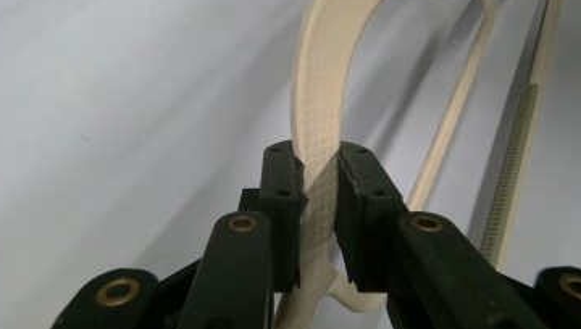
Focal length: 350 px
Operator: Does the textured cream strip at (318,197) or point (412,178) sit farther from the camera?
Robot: Point (412,178).
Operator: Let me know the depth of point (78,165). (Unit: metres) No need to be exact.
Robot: 0.13 metres.
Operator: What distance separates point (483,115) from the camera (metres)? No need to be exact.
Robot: 0.18 metres.
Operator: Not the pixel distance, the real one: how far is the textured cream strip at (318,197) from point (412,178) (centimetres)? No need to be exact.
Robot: 8 centimetres.
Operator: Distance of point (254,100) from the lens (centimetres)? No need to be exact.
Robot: 16 centimetres.
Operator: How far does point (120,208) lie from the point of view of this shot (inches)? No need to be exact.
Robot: 5 inches.
